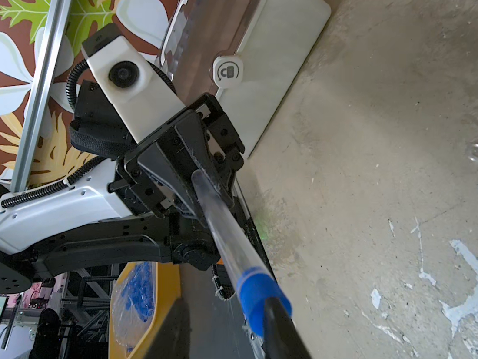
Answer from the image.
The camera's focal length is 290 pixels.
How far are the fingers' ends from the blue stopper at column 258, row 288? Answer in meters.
0.015 meters

